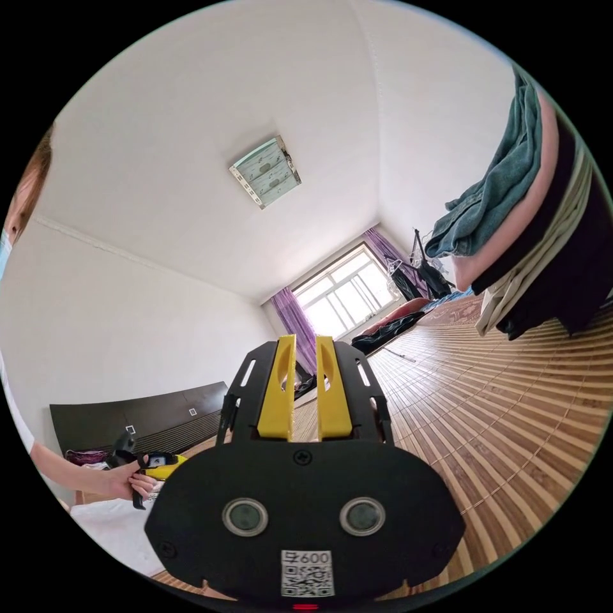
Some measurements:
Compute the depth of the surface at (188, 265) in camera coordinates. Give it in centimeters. 296.1 centimeters
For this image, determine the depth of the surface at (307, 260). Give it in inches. 201.6 inches
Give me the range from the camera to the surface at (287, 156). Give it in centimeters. 202.2 centimeters
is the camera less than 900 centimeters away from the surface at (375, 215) yes
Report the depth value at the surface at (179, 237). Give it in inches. 92.4 inches
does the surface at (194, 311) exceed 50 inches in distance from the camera yes
